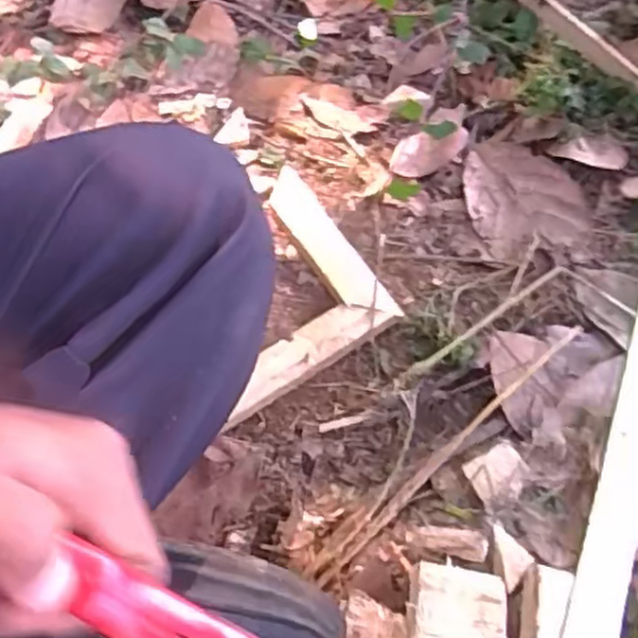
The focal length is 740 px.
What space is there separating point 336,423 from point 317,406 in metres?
0.020

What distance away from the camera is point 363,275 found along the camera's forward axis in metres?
0.564

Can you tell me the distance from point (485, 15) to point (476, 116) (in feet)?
0.368

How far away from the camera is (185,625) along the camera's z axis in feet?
0.739

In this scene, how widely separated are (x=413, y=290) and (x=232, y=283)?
0.262 meters

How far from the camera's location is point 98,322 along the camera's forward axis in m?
0.301

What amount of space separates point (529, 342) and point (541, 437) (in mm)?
67

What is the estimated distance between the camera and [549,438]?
50.4cm

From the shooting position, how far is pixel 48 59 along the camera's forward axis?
0.588m

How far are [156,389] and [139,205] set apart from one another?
0.081 metres

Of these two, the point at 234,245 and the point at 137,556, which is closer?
the point at 137,556

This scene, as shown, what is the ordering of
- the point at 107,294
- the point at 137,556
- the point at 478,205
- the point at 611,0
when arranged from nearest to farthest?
the point at 137,556
the point at 107,294
the point at 478,205
the point at 611,0

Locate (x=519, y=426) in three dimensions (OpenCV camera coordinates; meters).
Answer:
(0.135, 0.072, 0.513)

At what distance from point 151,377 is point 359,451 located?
22.9 cm

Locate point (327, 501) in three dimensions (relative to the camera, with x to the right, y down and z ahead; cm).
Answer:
(0.5, 12.0, 49.6)

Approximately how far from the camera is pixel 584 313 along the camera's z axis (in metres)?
0.546

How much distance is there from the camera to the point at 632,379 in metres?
0.430

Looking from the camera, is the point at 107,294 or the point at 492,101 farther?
the point at 492,101

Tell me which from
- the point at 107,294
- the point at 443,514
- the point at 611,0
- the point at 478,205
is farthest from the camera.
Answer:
the point at 611,0

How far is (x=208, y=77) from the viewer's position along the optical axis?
2.096 feet

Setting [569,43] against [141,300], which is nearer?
[141,300]

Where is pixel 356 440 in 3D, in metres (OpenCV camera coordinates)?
(0.025, 0.084, 0.518)

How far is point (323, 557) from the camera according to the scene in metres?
0.478
